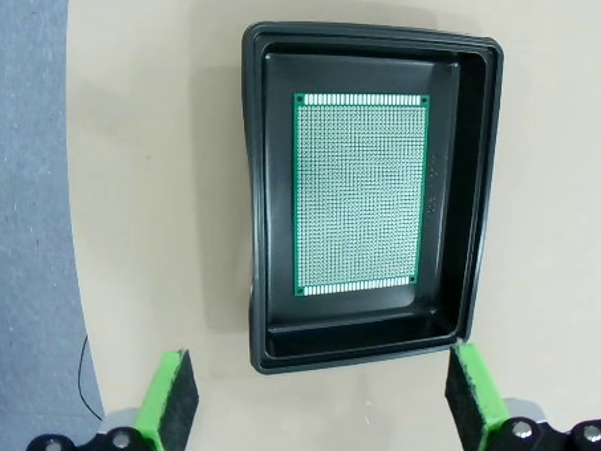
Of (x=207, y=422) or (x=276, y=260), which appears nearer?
(x=276, y=260)

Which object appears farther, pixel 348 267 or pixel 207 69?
pixel 348 267

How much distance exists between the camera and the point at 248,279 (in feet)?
0.908

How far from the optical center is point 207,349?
0.286 metres

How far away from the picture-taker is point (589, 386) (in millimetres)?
392

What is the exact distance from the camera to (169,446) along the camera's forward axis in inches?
4.13

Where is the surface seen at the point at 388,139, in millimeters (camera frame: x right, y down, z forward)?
(49, -48, 263)

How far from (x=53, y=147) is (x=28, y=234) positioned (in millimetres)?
234

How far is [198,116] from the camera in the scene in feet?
0.792

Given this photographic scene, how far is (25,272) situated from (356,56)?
116.0cm

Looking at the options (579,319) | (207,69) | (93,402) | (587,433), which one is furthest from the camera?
(93,402)

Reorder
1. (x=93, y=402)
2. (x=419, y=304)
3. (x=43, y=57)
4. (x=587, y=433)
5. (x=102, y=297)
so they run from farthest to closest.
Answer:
(x=93, y=402) → (x=43, y=57) → (x=419, y=304) → (x=102, y=297) → (x=587, y=433)

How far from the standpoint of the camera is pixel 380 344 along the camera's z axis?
27.9 centimetres

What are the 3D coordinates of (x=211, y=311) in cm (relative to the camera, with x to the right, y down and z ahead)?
(-5.3, 5.1, 27.8)

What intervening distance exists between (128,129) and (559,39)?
27.5 cm

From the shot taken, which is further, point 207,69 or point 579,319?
point 579,319

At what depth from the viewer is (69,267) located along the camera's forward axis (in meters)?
1.128

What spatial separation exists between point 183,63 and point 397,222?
0.151m

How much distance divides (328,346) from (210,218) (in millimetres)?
101

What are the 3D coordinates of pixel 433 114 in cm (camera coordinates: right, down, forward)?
(7.6, -6.3, 26.3)

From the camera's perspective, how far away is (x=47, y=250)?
1.101 m

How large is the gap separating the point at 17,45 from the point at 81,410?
1.030m

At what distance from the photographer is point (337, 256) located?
0.280 m
